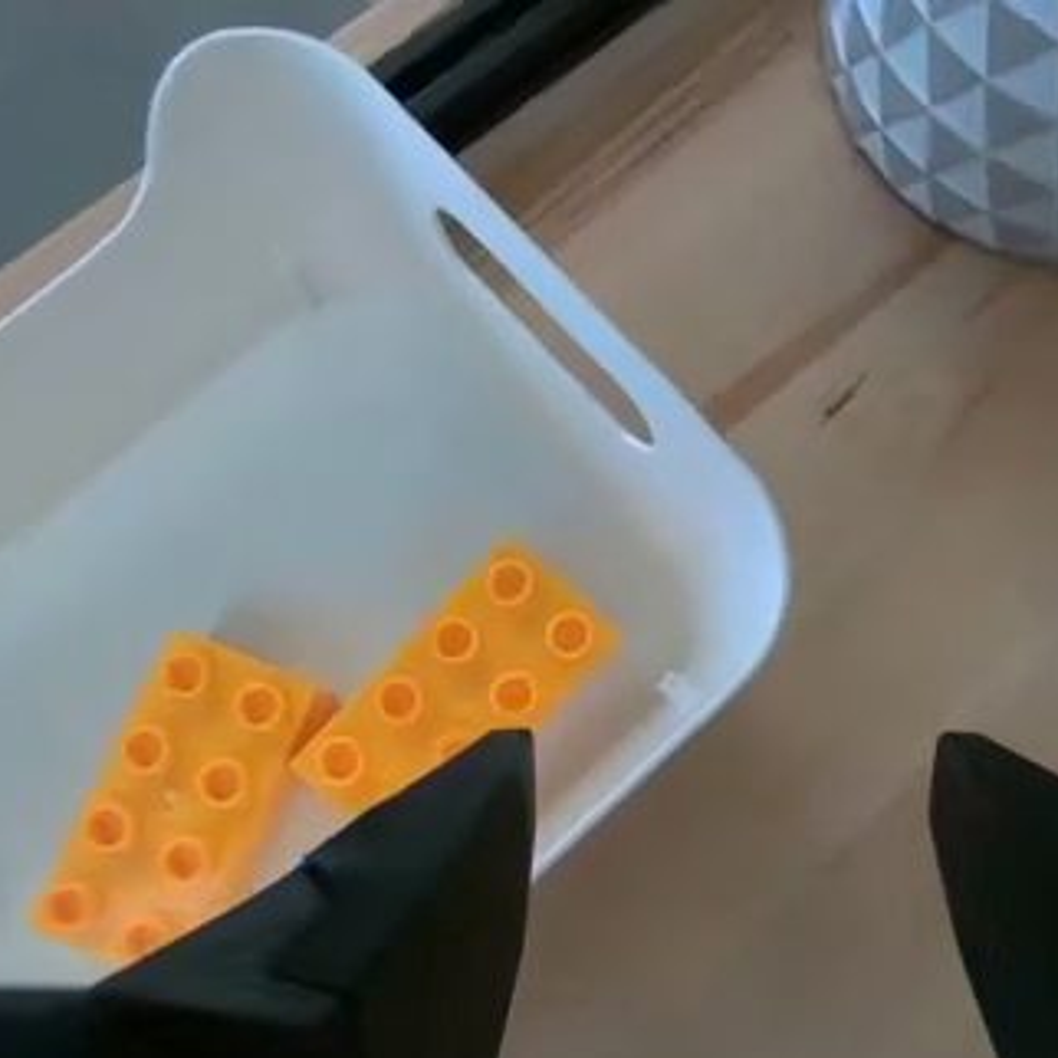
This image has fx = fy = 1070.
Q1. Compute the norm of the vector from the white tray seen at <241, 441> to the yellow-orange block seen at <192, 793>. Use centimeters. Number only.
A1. 8.1

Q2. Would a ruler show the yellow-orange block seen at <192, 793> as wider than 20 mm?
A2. Yes

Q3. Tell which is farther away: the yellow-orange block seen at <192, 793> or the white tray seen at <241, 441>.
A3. white tray

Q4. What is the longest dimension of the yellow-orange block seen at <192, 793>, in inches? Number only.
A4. 2.4

